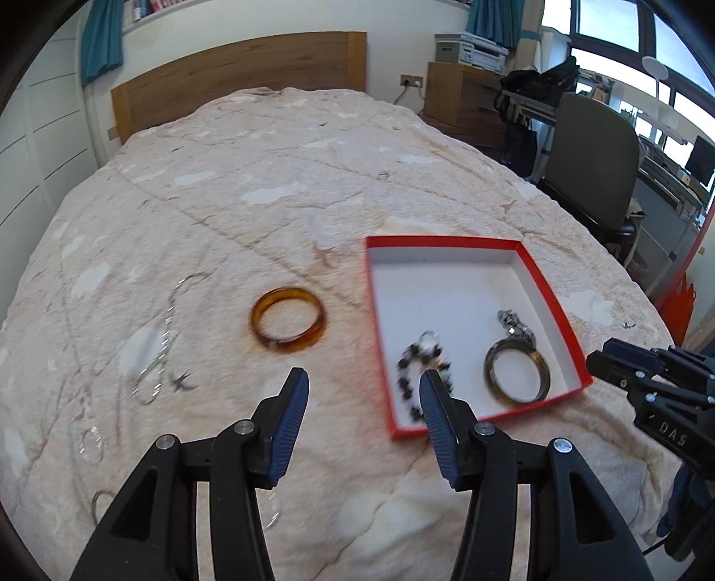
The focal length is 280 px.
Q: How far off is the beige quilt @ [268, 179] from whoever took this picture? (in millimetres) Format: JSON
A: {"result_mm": 489}
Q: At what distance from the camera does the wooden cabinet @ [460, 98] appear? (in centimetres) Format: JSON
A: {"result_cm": 120.4}
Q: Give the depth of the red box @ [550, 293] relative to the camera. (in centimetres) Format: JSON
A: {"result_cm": 26.2}
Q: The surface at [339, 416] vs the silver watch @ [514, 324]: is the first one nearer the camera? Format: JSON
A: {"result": true}
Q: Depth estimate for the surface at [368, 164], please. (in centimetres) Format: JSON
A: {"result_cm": 55.5}
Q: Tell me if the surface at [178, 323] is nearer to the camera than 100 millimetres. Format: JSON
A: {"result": false}
